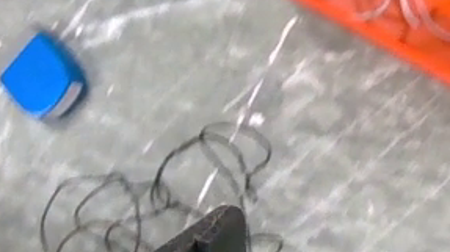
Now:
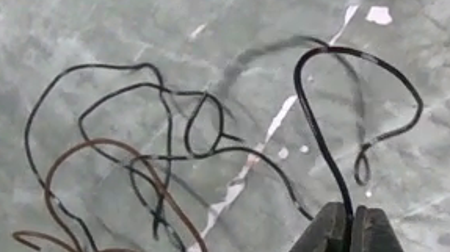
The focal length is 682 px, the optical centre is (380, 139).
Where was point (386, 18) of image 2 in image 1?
[261, 120]
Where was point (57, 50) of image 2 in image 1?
[51, 175]
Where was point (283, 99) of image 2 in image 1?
[205, 178]
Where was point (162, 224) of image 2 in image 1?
out of view
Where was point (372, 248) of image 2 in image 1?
on the gripper
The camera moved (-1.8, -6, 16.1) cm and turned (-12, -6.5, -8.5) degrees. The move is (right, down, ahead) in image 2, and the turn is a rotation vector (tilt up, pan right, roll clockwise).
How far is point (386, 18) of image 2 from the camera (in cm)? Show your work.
In image 1: (261, 120)
Lens distortion: small
Corrected for the turn = (261, 120) rotated by (12, 6.5, 8.5) degrees = (352, -37)
Shift in y = -37 − 18 = -55 px
Pixels from centre = -37 − 139 = -176 px
Depth = (focal length × move down − pixels from centre × move ahead) / shift = (682 × (-6) − (-176) × 16.1) / (-55) = (-4092 − (-2833.6)) / (-55) = -1258.4 / (-55) = 22.9 cm
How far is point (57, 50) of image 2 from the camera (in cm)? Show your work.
In image 1: (51, 175)
Lens distortion: small
Corrected for the turn = (51, 175) rotated by (12, 6.5, 8.5) degrees = (146, -9)
Shift in x = 146 − 57 = 89 px
Pixels from centre = 146 − 380 = -234 px
Depth = (focal length × move right − pixels from centre × move ahead) / shift = (682 × (-1.8) − (-234) × 16.1) / 89 = (-1227.6 − (-3767.4)) / 89 = 2539.8 / 89 = 28.5 cm
